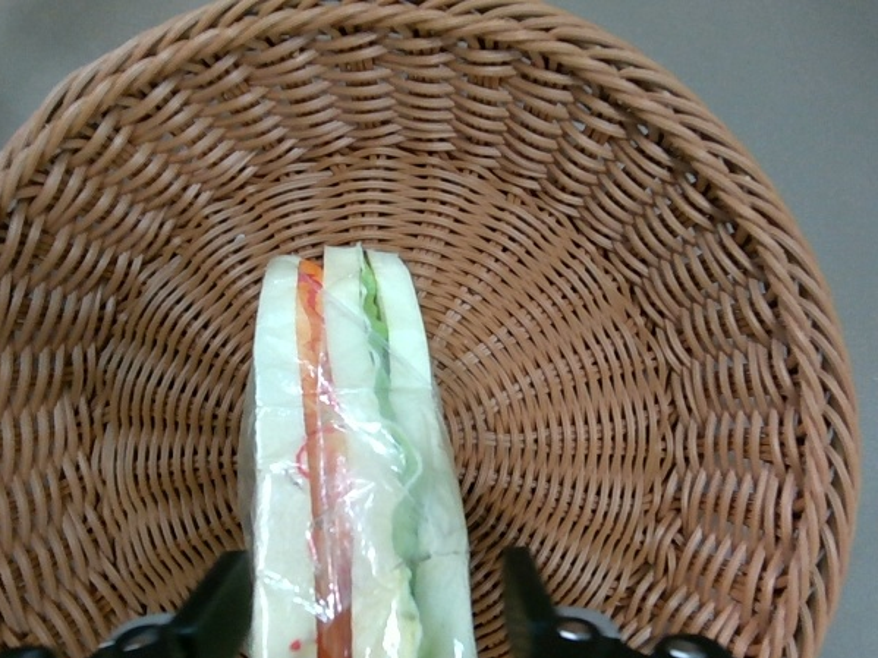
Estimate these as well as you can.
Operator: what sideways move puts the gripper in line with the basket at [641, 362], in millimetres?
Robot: 98 mm to the right.
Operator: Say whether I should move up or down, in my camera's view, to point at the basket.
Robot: Up.
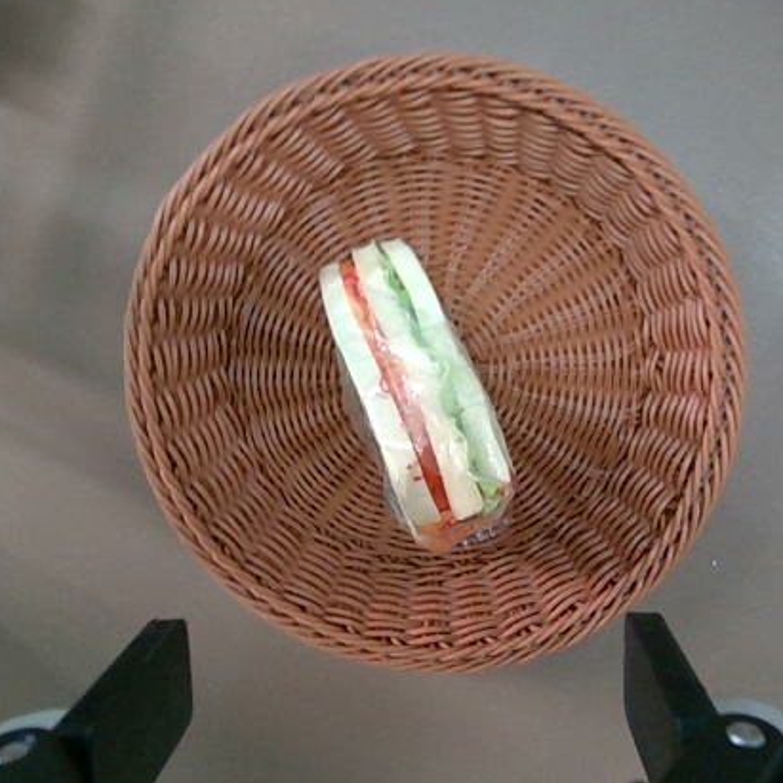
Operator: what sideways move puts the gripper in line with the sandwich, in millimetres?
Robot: 1 mm to the right.
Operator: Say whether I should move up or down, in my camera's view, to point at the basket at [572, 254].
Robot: Up.
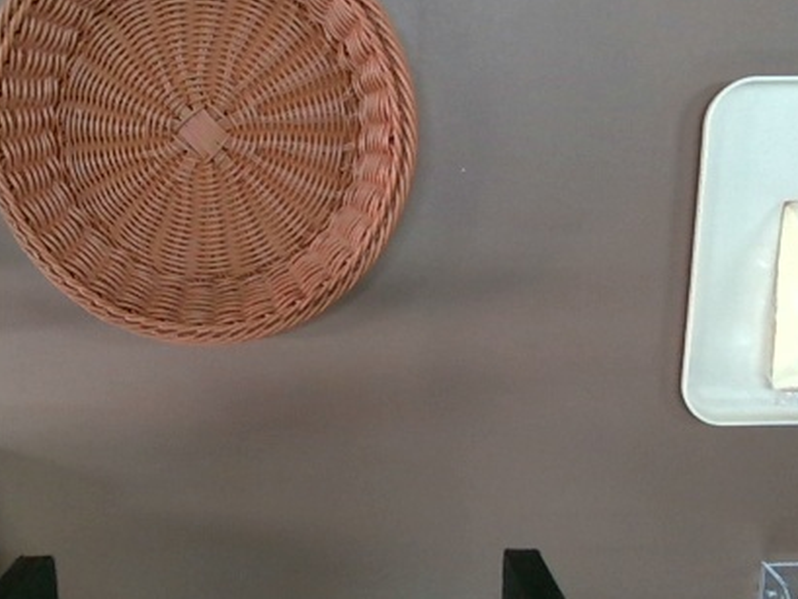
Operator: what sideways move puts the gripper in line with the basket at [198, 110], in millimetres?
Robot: 82 mm to the left.
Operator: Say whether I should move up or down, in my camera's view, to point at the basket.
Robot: Up.
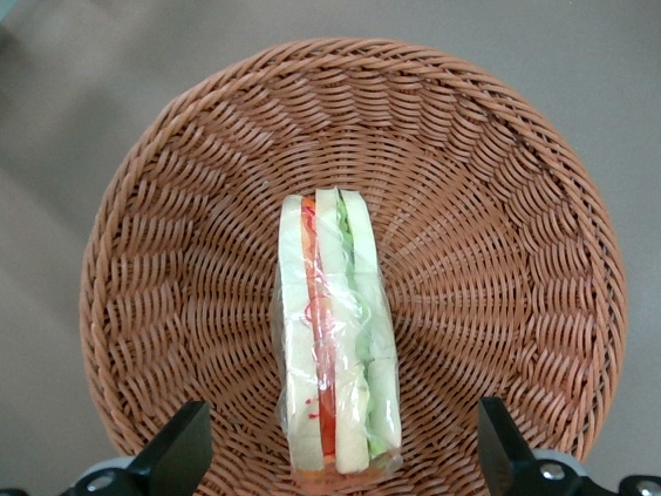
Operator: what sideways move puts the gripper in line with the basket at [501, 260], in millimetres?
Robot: 91 mm to the right.
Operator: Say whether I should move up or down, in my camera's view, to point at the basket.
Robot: Up.
